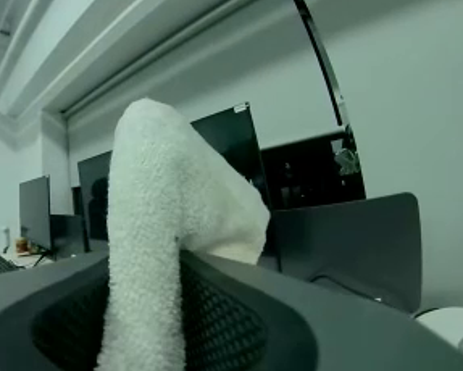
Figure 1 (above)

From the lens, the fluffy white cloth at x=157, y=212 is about 98 millimeters away.
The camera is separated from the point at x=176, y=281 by 99 millimeters.
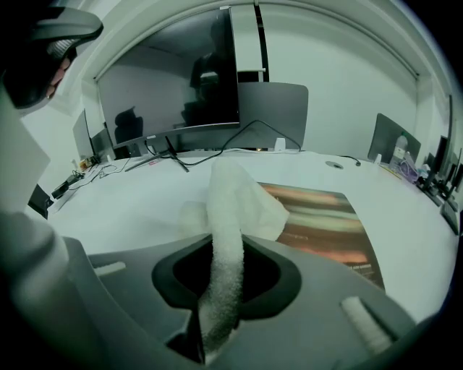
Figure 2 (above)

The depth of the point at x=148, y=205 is 169 millimeters.
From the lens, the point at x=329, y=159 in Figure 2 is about 304 millimeters away.
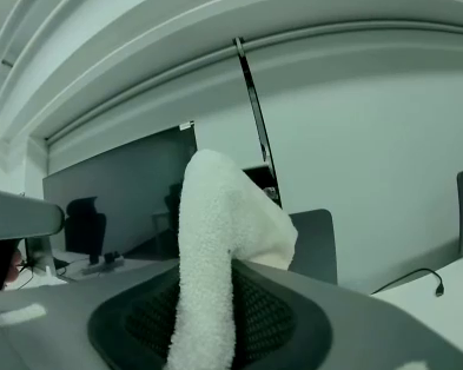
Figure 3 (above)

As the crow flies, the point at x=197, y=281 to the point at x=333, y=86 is 678 millimeters.
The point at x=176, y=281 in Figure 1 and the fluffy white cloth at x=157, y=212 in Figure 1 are 30 millimeters apart.
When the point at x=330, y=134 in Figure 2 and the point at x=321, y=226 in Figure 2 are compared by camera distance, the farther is the point at x=330, y=134 in Figure 2.
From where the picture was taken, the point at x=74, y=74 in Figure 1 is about 833 millimeters away.
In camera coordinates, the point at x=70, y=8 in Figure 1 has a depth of 688 millimeters.
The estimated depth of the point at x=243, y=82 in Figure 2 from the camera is 265 millimeters.
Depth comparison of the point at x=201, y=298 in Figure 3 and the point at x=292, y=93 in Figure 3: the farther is the point at x=292, y=93 in Figure 3.
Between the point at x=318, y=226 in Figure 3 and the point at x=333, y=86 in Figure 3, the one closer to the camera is the point at x=318, y=226 in Figure 3.
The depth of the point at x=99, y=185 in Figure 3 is 315 millimeters.
